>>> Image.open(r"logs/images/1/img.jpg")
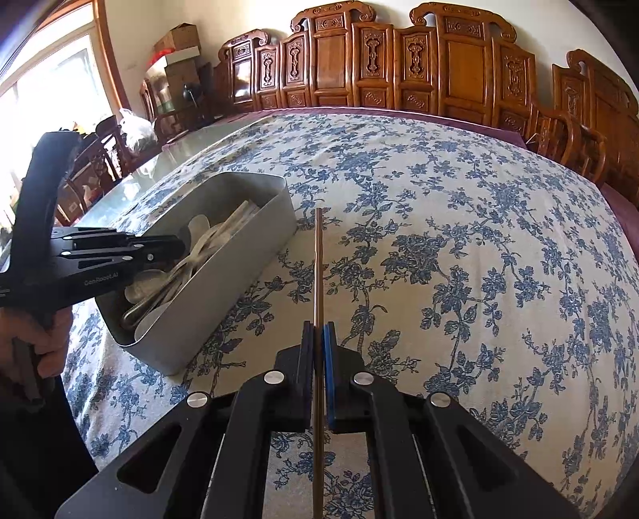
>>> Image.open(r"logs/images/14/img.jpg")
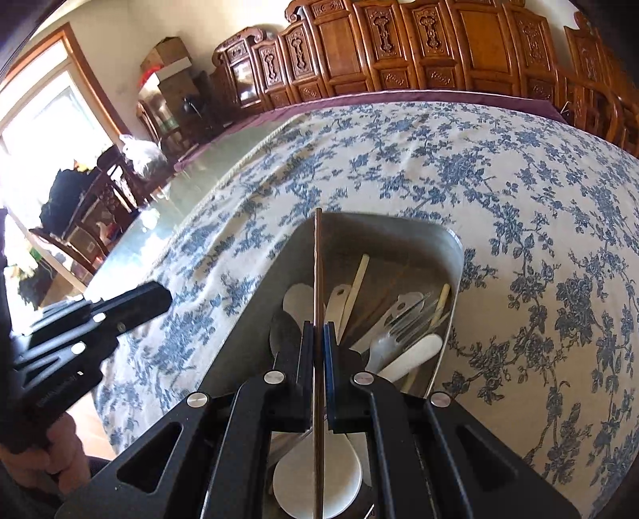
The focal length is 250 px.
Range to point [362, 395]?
~7 cm
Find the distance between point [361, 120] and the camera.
~43 cm
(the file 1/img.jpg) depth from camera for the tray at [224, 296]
~19 cm
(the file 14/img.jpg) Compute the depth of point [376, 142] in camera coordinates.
~35 cm
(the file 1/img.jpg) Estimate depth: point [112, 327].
~15 cm
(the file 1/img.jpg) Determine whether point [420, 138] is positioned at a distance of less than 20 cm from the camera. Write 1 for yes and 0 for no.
0
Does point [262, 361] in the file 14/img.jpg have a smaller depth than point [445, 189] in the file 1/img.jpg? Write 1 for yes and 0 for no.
1
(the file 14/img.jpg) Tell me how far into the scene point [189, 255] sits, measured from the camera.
~33 cm
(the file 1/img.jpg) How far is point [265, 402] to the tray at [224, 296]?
~13 cm
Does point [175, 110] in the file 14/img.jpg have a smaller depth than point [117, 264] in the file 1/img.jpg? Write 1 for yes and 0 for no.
0
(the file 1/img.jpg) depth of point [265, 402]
~7 cm
